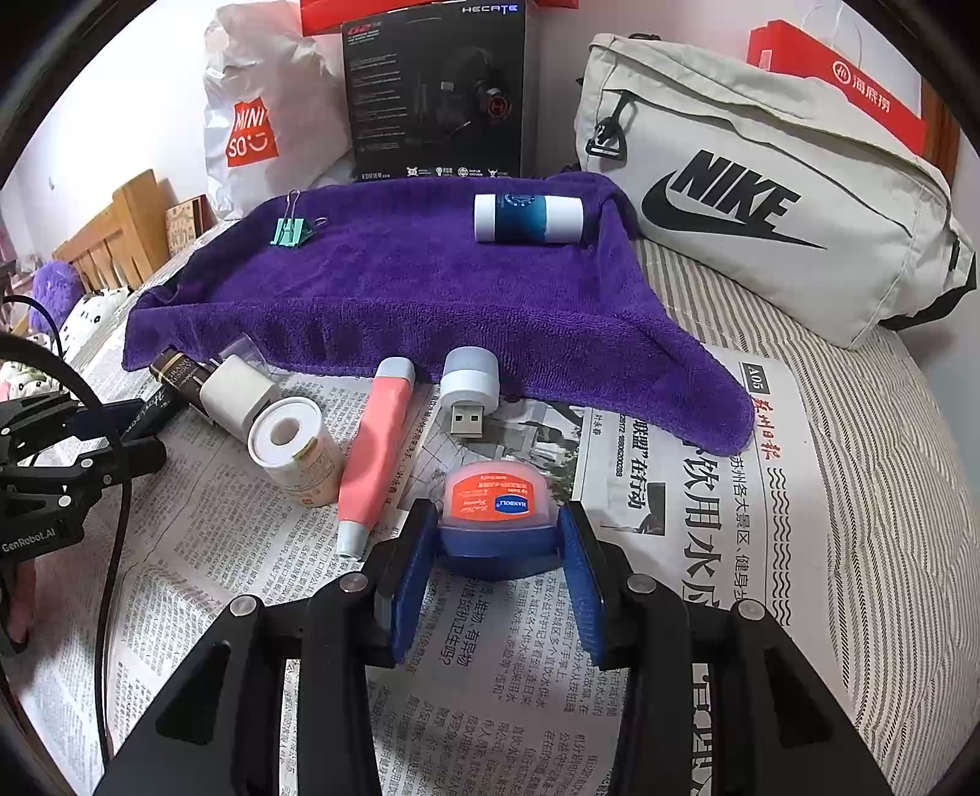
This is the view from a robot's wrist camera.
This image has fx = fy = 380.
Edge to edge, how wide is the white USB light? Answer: Around 2.2 centimeters across.
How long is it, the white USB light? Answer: Somewhere around 3.6 centimeters.
